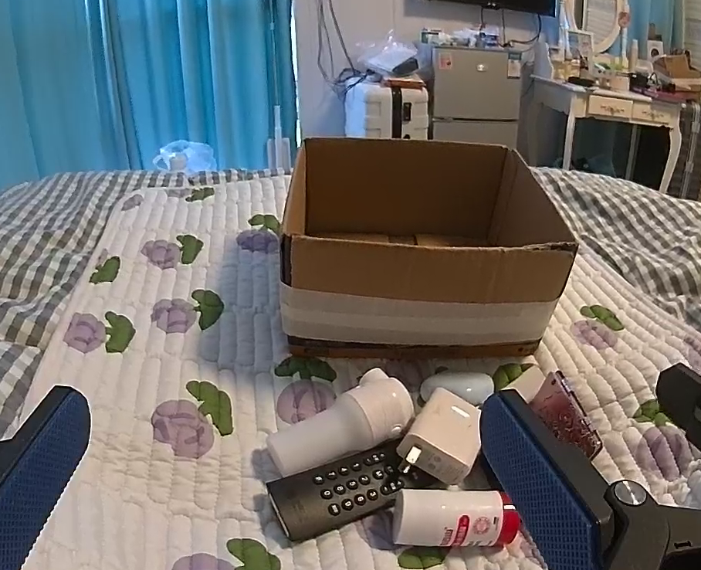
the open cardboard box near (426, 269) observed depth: 317 millimetres
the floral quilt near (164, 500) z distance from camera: 251 millimetres
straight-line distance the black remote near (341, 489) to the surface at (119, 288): 260 millimetres
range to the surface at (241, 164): 2242 millimetres
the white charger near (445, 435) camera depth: 295 millimetres
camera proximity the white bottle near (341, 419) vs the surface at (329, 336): the white bottle near (341, 419)
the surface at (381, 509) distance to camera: 278 millimetres
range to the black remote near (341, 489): 276 millimetres
